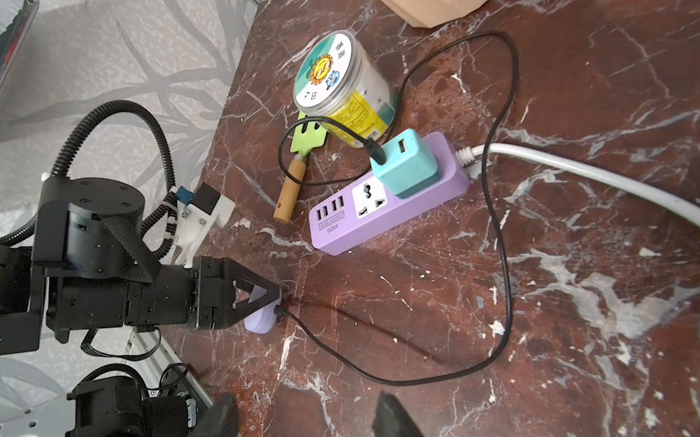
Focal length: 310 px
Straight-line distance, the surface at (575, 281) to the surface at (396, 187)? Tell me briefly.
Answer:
About 5.3 in apart.
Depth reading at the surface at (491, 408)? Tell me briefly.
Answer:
Estimated at 9.4 in.
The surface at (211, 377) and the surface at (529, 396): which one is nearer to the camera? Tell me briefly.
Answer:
That would be the surface at (529, 396).
